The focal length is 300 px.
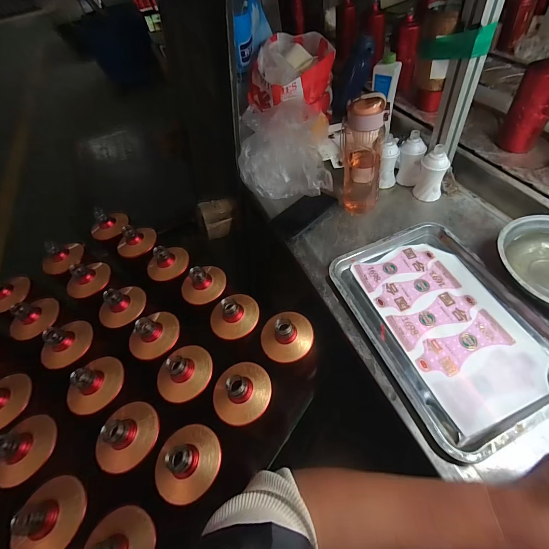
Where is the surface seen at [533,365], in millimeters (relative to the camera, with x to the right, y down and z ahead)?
(372, 129, 408)

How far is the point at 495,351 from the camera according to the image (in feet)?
1.400

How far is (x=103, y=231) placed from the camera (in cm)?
68.4

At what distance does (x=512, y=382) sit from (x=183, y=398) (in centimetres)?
45.8

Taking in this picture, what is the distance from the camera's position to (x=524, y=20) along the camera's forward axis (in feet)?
2.960

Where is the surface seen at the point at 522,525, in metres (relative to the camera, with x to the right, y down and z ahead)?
(0.198, 0.197, 0.239)

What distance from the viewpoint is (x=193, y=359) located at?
1.533 feet

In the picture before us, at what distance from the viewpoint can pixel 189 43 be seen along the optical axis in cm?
88.6

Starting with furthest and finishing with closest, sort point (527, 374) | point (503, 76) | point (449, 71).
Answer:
point (503, 76), point (449, 71), point (527, 374)

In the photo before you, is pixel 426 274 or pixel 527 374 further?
pixel 426 274

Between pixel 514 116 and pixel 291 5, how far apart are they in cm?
113.7

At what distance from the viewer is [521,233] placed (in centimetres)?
48.8

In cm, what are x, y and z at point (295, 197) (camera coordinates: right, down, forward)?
(5.1, -18.3, 67.7)

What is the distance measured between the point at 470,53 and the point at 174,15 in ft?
2.826

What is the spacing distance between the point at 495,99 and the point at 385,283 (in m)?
0.773

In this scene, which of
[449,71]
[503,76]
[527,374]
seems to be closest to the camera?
[527,374]

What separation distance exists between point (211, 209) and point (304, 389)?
51.7 centimetres

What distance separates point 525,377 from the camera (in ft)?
1.316

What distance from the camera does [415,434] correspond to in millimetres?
391

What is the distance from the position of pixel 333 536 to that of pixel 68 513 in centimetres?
31.1

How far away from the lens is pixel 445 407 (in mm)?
397

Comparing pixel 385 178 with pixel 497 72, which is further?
pixel 497 72

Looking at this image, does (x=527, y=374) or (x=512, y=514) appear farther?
(x=527, y=374)
